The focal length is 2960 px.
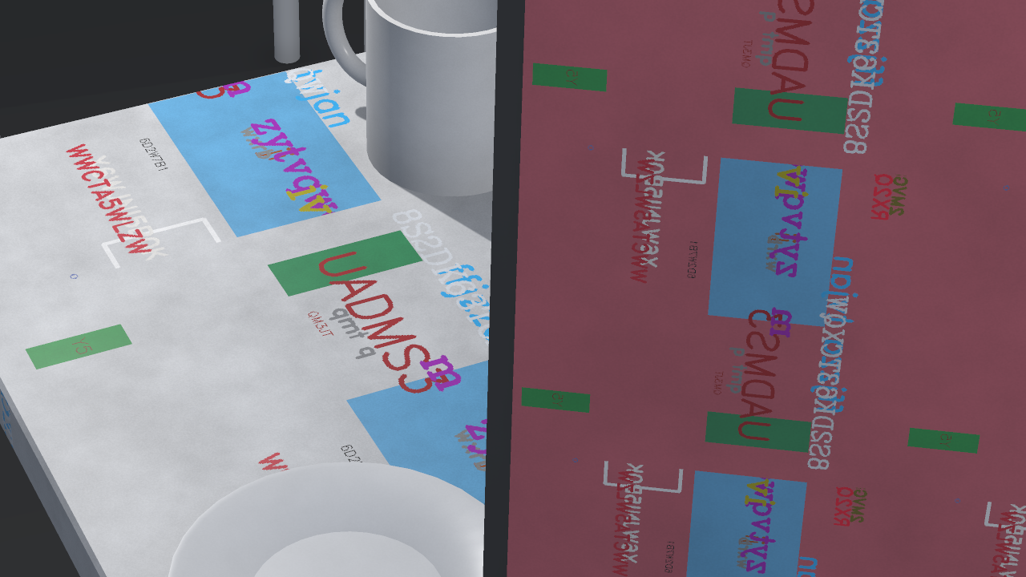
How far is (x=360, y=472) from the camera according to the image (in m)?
1.276

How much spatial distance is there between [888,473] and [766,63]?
17.5cm

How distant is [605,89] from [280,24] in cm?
229.4

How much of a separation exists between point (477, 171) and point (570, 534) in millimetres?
407

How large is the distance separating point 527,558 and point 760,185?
0.192m

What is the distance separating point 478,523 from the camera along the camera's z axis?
1.253m

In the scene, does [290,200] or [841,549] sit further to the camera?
[290,200]

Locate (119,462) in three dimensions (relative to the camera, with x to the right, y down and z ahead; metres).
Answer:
(-0.173, 0.076, 1.299)

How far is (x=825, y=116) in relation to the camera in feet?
3.132

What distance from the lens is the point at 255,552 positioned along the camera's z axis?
124.5cm

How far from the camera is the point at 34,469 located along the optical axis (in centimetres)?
131.5

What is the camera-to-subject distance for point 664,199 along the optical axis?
98.3cm

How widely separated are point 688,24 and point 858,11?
5.4cm

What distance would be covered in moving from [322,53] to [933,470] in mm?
2286

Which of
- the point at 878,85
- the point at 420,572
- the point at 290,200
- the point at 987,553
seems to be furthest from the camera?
the point at 290,200

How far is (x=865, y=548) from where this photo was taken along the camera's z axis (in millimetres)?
1065

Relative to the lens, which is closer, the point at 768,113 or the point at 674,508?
the point at 768,113

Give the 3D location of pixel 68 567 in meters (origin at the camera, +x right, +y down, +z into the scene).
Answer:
(-0.392, 0.246, 2.608)

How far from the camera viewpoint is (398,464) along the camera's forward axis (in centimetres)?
130.3

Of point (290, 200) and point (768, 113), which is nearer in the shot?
point (768, 113)

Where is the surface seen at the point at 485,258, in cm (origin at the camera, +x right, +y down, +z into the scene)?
(-1.3, -1.4, 142.4)

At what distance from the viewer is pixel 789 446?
40.96 inches

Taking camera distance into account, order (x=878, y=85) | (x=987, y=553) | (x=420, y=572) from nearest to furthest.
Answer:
(x=878, y=85) → (x=987, y=553) → (x=420, y=572)
